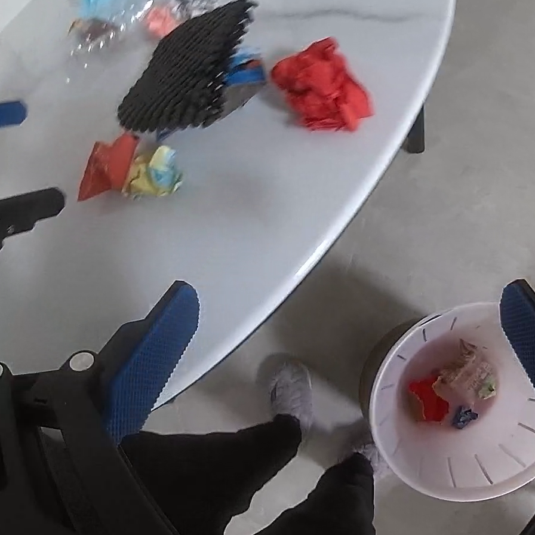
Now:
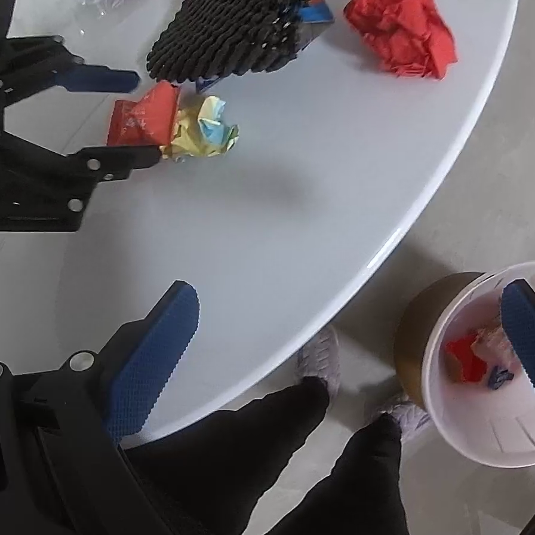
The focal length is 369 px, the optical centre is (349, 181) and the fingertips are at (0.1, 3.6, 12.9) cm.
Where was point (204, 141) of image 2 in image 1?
[155, 184]
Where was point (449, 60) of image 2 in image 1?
[362, 114]
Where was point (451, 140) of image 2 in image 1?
[359, 183]
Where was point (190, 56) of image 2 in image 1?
[147, 111]
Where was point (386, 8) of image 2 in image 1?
[301, 71]
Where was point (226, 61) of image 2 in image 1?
[170, 118]
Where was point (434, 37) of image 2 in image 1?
[347, 95]
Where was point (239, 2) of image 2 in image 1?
[183, 68]
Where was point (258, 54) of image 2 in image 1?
[191, 113]
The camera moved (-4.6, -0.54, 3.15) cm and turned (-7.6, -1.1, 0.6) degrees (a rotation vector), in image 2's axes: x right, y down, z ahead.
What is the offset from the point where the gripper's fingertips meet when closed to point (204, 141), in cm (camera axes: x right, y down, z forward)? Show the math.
Same point in image 1: (155, 184)
Lens distortion: too large to triangulate
Depth ≈ 19.9 cm
Right of the camera ≈ -8.3 cm
Down from the camera ≈ -2.3 cm
Offset = (right, down, depth) − fingertips = (-8.3, -2.3, 19.9) − (0.1, 3.6, 12.9) = (-8.4, -5.9, 7.0) cm
Between the fingers? no
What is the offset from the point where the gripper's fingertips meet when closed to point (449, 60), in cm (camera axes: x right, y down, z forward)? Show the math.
Same point in image 1: (362, 114)
Lens distortion: too large to triangulate
Depth ≈ 20.6 cm
Right of the camera ≈ 5.9 cm
Down from the camera ≈ -7.2 cm
Offset = (right, down, depth) − fingertips = (5.9, -7.2, 20.6) − (0.1, 3.6, 12.9) = (5.8, -10.8, 7.7) cm
Between the fingers? no
